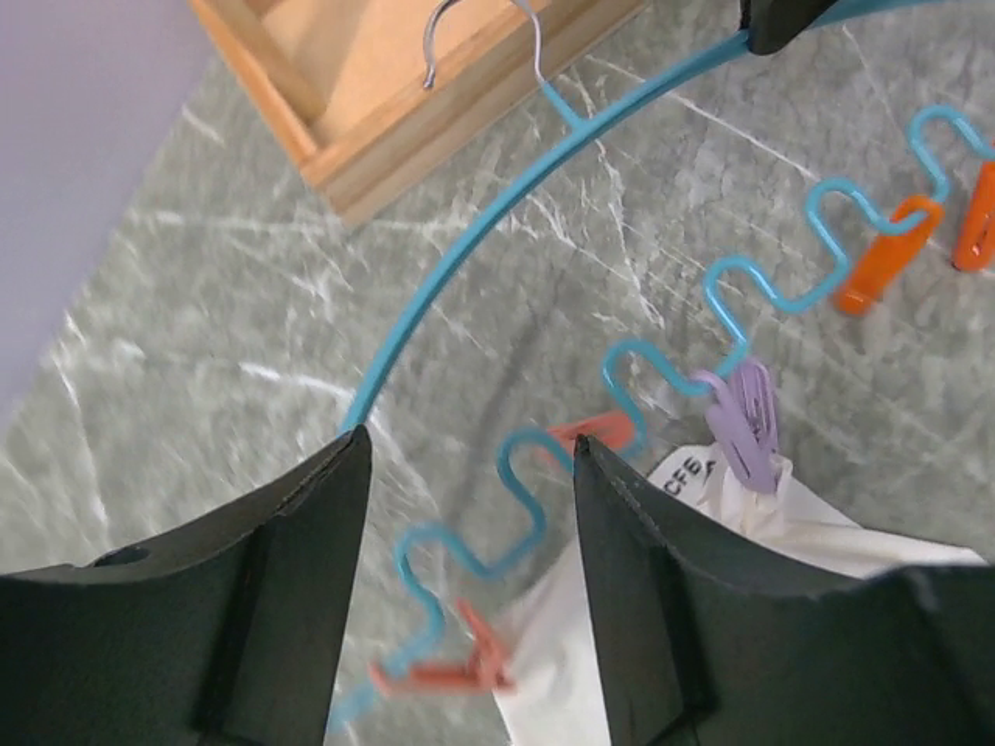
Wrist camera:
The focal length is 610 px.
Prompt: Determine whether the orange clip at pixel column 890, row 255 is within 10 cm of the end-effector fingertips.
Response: no

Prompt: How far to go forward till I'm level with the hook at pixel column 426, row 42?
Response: approx. 34.7 cm

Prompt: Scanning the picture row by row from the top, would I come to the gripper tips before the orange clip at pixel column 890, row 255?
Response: no

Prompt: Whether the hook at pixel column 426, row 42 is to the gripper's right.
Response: no

